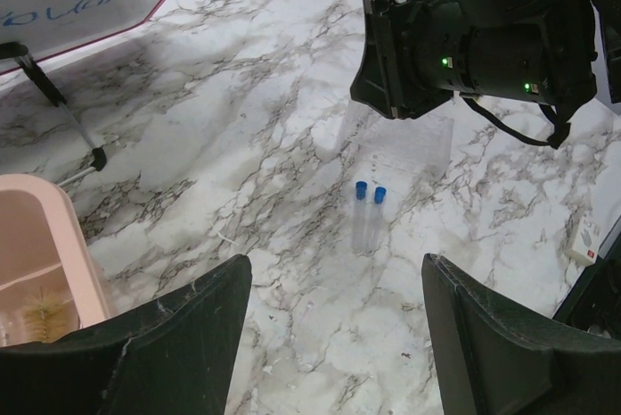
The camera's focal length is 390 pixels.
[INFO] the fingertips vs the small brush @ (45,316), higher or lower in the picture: Higher
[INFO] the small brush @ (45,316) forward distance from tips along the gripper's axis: 62 mm
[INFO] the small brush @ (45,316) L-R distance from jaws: Left: 256 mm
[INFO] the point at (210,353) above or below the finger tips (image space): Below
